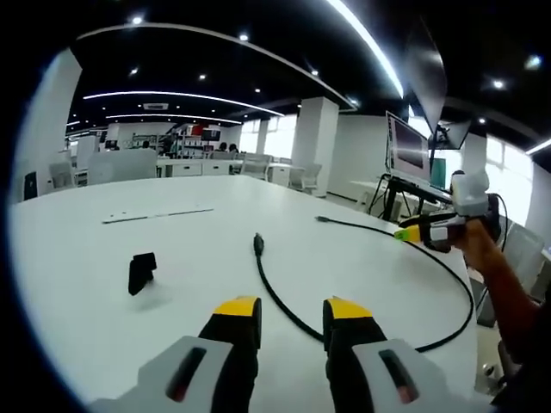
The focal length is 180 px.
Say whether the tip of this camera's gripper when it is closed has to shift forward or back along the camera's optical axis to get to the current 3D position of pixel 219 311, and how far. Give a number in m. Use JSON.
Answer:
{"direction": "back", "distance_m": 0.045}

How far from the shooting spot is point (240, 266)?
0.230 meters

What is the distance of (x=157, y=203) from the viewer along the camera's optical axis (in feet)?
1.339

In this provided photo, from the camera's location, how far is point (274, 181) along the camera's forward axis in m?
3.078

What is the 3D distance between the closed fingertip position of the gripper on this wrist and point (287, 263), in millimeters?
131

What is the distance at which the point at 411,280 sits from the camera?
224mm

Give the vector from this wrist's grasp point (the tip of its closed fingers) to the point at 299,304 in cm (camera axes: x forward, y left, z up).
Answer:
(5.3, -1.6, -5.0)

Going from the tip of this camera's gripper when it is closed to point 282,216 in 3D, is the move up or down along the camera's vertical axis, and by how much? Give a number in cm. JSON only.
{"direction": "up", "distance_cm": 3.7}

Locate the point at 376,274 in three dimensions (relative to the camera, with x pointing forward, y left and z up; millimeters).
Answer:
(244, -139, -97)

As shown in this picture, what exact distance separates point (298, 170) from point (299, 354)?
3.424 meters

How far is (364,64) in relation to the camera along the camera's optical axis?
212.3 cm

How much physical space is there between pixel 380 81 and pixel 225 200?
12.235ft

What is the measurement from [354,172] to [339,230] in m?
4.837

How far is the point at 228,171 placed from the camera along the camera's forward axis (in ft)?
8.052

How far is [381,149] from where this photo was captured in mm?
4126

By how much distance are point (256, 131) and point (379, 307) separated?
21.124 feet

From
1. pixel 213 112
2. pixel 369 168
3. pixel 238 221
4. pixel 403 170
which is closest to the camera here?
pixel 238 221

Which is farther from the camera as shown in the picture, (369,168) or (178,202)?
(369,168)

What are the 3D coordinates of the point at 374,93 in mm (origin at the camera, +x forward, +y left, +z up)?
(3034, -1954, 2615)

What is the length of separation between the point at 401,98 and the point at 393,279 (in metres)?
4.312

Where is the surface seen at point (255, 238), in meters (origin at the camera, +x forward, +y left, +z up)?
(0.284, 0.051, -0.044)

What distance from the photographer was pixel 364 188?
1985 mm

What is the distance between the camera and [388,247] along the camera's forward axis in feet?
1.131

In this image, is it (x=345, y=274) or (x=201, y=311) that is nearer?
(x=201, y=311)

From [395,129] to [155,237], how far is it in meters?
0.765

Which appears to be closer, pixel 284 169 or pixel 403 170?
pixel 403 170

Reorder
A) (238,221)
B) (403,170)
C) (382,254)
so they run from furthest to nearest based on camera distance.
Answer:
(403,170) → (238,221) → (382,254)
